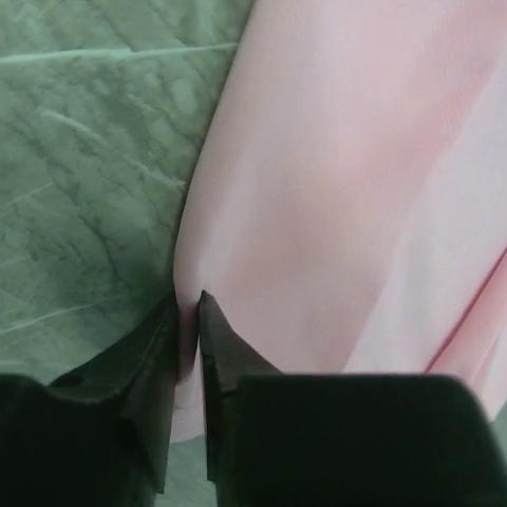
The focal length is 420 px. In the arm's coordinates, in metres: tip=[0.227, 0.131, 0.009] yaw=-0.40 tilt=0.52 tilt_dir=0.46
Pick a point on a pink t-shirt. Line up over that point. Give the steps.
Pink t-shirt: pixel (363, 181)
Where the gripper would land: (187, 302)
Error right in the picture: about 0.069 m
Error up in the picture: about 0.037 m
Picture right, in the arm's axes = (cos(yaw), sin(yaw)) = (cos(-0.40), sin(-0.40)) = (0.921, -0.389)
Picture up, in the arm's axes = (-sin(yaw), cos(yaw)) = (0.389, 0.921)
Move = error right * picture right + error up * picture up = 0.069 * (0.921, -0.389) + 0.037 * (0.389, 0.921) = (0.078, 0.007) m
Goal = tip + move = (0.227, 0.131) + (0.078, 0.007) = (0.305, 0.138) m
Distance to move = sqrt(0.078^2 + 0.007^2) = 0.078 m
Lined up before moving (within 0.02 m)? 0.078 >= 0.02, so no
